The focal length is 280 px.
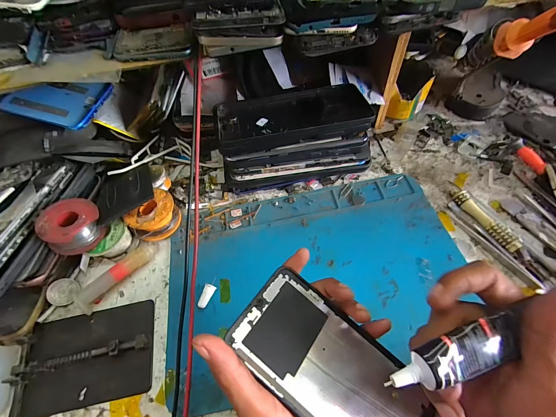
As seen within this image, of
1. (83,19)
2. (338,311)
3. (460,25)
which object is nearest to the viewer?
(338,311)

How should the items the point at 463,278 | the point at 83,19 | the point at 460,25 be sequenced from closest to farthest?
the point at 463,278 < the point at 83,19 < the point at 460,25

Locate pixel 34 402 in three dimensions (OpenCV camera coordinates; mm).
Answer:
(-210, 167, 245)

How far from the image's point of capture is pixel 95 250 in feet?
0.958

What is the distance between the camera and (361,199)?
13.19 inches

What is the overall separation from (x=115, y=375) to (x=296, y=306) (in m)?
0.179

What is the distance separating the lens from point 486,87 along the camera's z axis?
402 mm

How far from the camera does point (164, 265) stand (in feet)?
1.013

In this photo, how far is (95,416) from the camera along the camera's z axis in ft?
0.777

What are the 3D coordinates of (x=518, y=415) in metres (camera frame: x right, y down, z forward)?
(0.122, 0.104, 0.144)

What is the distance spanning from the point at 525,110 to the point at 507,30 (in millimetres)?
169

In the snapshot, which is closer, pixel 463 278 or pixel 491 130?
pixel 463 278

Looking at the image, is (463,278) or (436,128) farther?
(436,128)

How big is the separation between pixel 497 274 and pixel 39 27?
424mm

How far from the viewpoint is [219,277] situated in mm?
294

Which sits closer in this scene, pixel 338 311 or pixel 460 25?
pixel 338 311

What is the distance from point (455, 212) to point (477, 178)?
65mm

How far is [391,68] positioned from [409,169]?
12.1 cm

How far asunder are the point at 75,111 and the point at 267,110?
209 millimetres

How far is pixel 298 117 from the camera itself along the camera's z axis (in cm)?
31.9

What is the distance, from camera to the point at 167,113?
0.355 meters

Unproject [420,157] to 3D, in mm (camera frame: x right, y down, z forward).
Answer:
(184, -65, 368)

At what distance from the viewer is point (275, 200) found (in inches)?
13.51
